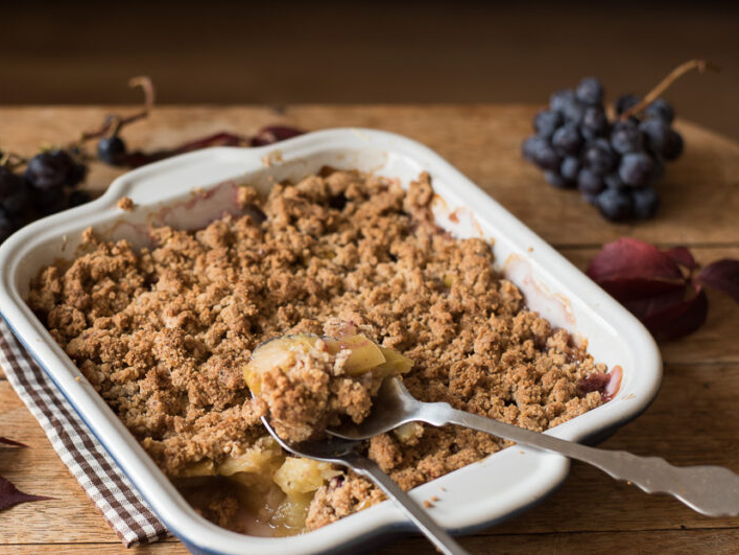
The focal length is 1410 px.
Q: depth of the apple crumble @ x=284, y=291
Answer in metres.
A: About 0.634 metres.
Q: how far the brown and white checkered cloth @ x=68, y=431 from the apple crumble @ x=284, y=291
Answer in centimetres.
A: Around 11.6 centimetres.
